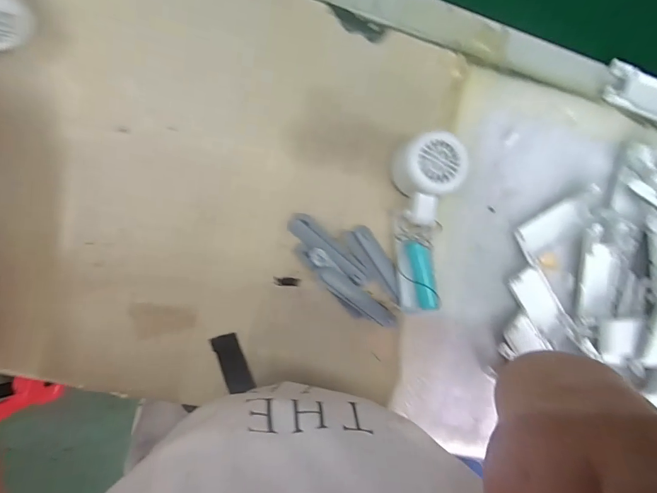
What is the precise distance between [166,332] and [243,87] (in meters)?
0.24

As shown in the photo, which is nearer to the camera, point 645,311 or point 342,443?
point 342,443

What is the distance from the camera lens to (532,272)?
0.39m

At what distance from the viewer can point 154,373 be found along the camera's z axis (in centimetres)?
35.3

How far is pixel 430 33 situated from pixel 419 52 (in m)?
0.03

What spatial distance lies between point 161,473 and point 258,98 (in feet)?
1.00

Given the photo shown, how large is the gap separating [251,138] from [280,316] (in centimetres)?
17.4

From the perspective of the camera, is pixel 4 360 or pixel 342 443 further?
pixel 4 360

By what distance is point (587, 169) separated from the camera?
39.8 centimetres

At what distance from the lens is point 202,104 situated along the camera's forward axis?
34.5 cm

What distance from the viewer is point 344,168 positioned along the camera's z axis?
1.209ft

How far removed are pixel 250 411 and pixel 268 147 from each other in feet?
0.77

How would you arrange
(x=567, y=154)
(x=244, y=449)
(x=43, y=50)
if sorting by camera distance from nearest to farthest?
(x=244, y=449), (x=43, y=50), (x=567, y=154)

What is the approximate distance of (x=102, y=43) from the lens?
0.32 metres

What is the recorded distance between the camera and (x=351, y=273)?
1.217 ft

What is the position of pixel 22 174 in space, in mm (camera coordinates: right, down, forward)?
(-264, -62, 323)

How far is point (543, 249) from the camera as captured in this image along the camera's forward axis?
1.292 ft

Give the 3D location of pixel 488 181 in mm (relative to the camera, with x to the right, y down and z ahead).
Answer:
(165, -67, 387)

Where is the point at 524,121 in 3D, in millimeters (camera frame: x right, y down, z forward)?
(202, -128, 386)

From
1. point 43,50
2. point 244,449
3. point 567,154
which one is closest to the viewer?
point 244,449

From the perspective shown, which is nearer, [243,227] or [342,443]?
[342,443]

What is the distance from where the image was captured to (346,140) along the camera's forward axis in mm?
364

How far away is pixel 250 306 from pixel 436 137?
232mm
